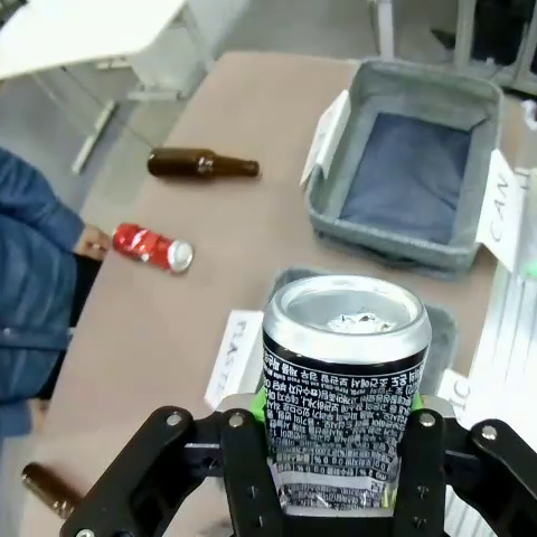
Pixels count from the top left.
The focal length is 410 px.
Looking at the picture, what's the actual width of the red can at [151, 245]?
5.0 cm
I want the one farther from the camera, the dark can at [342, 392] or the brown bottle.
the brown bottle
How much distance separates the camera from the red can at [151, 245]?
57.7 cm
